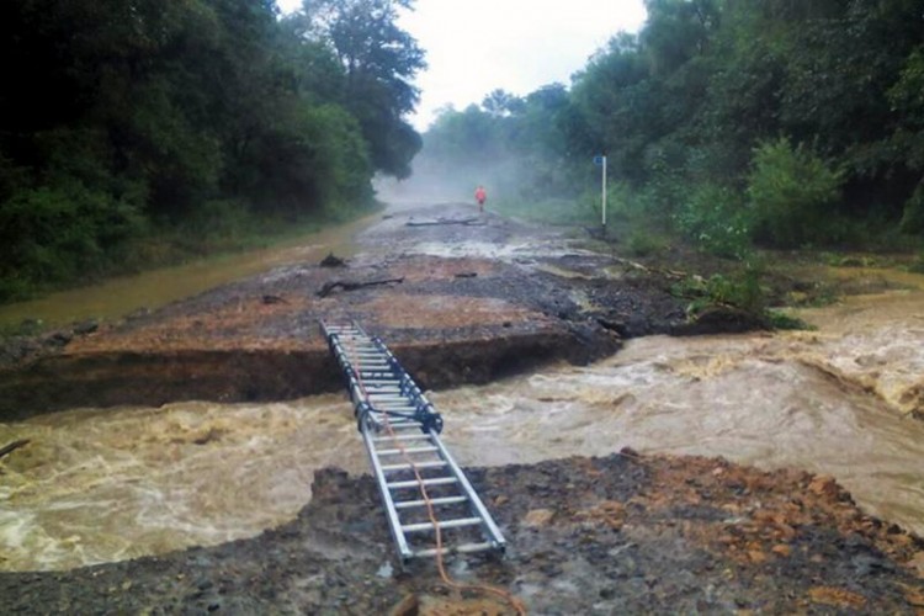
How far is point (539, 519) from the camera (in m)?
4.164
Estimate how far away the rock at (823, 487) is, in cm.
446.1
